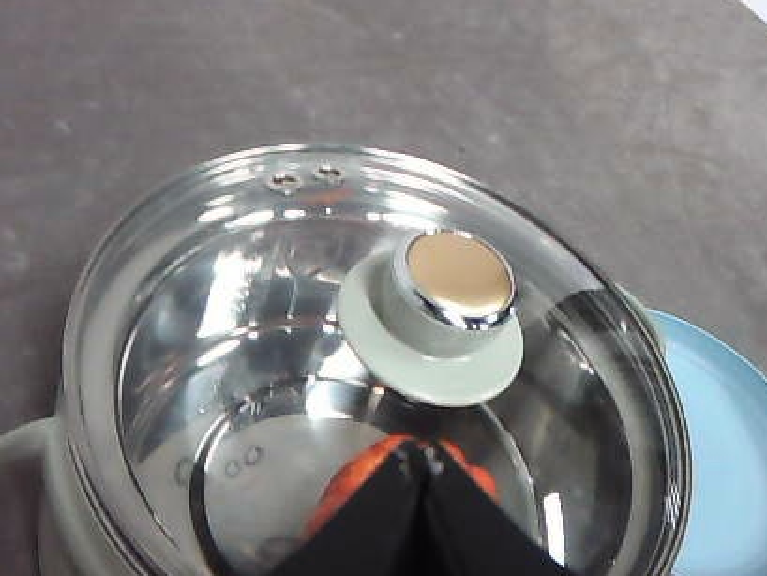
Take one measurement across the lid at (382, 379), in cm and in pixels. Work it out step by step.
Physical size: about 23.8 cm
Edge pixels: (64, 382), (668, 377)
Size in pixels = sqrt((668 - 64)^2 + (382 - 377)^2) = 604 px
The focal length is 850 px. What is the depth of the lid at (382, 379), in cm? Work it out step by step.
Distance = focal length * physical size / size in pixels = 850 * 23.8 / 604 = 33.5 cm
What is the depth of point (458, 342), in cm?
27.8
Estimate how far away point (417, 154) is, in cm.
67.2
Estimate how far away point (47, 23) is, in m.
0.635
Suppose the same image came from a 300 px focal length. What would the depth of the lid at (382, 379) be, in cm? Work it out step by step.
Distance = focal length * physical size / size in pixels = 300 * 23.8 / 604 = 11.8 cm
